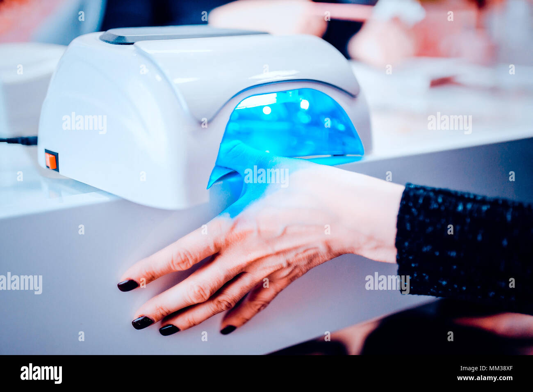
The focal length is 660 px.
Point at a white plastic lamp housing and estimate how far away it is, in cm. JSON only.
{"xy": [174, 103], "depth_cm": 41.3}
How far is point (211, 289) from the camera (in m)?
0.445
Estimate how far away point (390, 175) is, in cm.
52.0
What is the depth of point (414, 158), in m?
0.528
